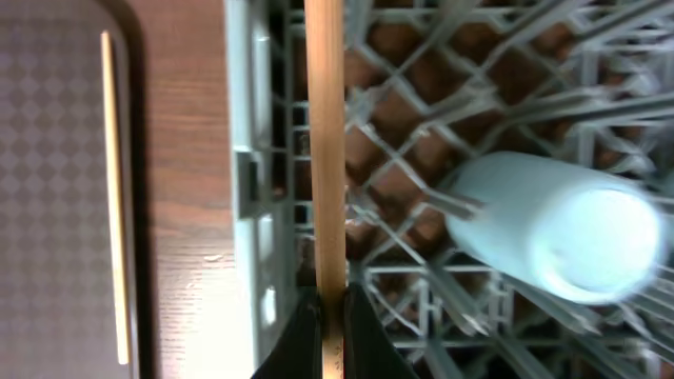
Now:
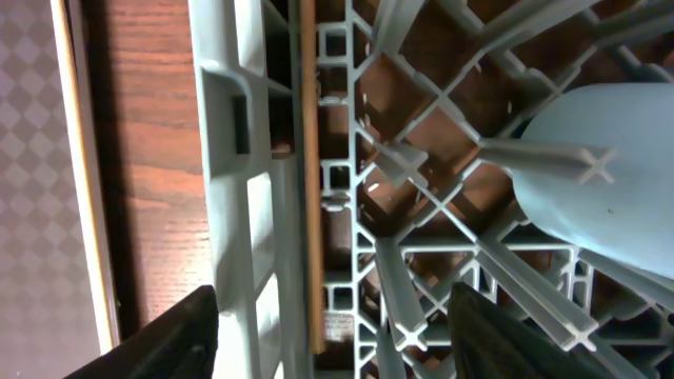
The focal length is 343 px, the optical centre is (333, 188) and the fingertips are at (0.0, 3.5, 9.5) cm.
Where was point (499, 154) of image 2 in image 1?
[435, 200]
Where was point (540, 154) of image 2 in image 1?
[453, 203]
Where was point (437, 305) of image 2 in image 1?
[395, 315]
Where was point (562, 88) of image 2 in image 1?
[481, 153]
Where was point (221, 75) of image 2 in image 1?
[246, 153]
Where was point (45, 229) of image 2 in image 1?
[80, 274]
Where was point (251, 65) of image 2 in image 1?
[261, 140]
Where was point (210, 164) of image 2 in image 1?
[238, 212]
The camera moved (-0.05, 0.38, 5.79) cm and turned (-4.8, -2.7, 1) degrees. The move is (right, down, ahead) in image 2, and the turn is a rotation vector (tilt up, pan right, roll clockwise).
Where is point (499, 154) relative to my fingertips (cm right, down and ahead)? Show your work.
In image 1: (435, 200)
Lens distortion: small
With the camera's turn undone = (435, 200) rotated by (4.8, 2.7, -1) degrees = (453, 169)
Parallax in x = 453 − 499 = -46 px
Pixels from centre = 453 − 333 = 120 px
Depth = (focal length × move right − pixels from centre × move ahead) ÷ parallax = (343 × (-0.05) − 120 × 5.79) ÷ (-46) = (-17.15 − 694.8) ÷ (-46) = -711.95 ÷ (-46) = 15.5 cm
Right of the camera = (x − centre x) × depth ÷ focal length = (499 − 333) × 15.5 ÷ 343 = 7.5 cm
Down from the camera = (y − centre y) × depth ÷ focal length = (154 − 188) × 15.5 ÷ 343 = -1.5 cm
From the fingertips = (right, down, depth) − fingertips = (7.5, -1.5, 15.5) − (0.0, 3.5, 9.5) = (7.5, -5.0, 6.0) cm
Would the fingertips close on that exact spot? no
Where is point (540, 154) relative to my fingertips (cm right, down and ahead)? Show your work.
In image 1: (453, 203)
Lens distortion: small
With the camera's turn undone = (453, 203) rotated by (4.8, 2.7, -1) degrees = (471, 172)
Parallax in x = 471 − 540 = -69 px
Pixels from centre = 471 − 333 = 138 px
Depth = (focal length × move right − pixels from centre × move ahead) ÷ parallax = (343 × (-0.05) − 138 × 5.79) ÷ (-69) = (-17.15 − 799.02) ÷ (-69) = -816.17 ÷ (-69) = 11.8 cm
Right of the camera = (x − centre x) × depth ÷ focal length = (540 − 333) × 11.8 ÷ 343 = 7.1 cm
Down from the camera = (y − centre y) × depth ÷ focal length = (154 − 188) × 11.8 ÷ 343 = -1.2 cm
From the fingertips = (right, down, depth) − fingertips = (7.1, -1.2, 11.8) − (0.0, 3.5, 9.5) = (7.1, -4.7, 2.3) cm
Would the fingertips close on that exact spot? no
